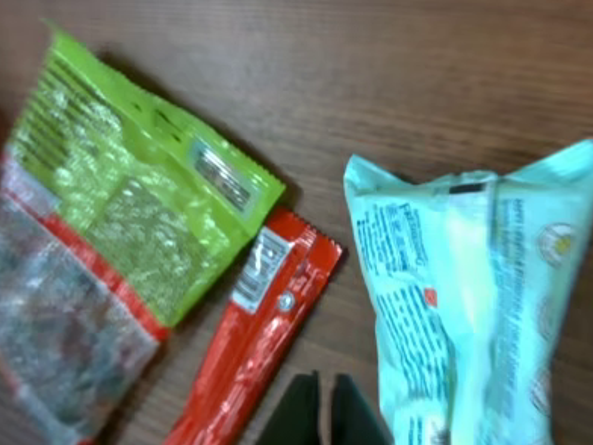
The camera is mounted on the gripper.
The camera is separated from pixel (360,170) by 0.182 metres.
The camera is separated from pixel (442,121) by 0.176 metres.
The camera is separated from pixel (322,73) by 0.197 metres.
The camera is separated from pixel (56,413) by 0.234 metres.
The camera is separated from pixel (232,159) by 0.202 metres.
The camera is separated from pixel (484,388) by 0.137 metres.
